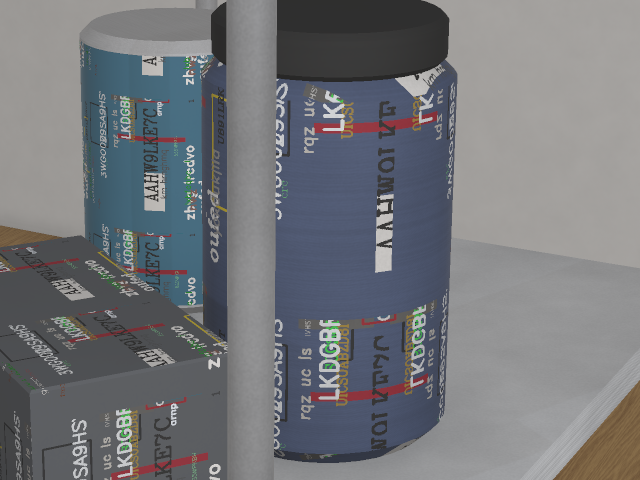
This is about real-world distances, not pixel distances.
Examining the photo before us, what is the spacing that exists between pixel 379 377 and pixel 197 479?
0.089m

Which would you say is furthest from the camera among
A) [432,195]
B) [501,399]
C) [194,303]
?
[194,303]

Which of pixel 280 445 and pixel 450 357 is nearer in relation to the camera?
pixel 280 445

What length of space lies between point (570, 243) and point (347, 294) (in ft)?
9.653

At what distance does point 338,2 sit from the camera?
0.589m

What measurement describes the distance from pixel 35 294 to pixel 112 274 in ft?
0.093

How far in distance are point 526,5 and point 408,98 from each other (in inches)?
113.20

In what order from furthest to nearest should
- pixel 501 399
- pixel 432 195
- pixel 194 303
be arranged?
pixel 194 303 > pixel 501 399 > pixel 432 195

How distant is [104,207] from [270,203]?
339 millimetres

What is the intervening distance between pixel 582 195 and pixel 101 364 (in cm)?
299.0

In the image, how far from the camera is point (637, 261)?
11.192ft

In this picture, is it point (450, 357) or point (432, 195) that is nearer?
point (432, 195)

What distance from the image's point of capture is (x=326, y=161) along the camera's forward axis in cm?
54.9

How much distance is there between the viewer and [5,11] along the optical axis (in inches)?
155.66

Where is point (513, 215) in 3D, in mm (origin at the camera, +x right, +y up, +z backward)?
(377, 48, -3508)

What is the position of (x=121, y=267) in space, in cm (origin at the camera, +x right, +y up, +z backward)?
(-6.3, -0.9, -56.9)

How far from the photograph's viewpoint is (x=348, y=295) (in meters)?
0.563

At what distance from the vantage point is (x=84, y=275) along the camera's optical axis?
56.2 centimetres

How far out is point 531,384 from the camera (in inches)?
25.67

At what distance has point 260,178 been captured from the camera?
0.374m

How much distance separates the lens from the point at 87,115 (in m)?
0.706

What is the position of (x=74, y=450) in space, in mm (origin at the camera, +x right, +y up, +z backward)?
(-66, -57, -486)
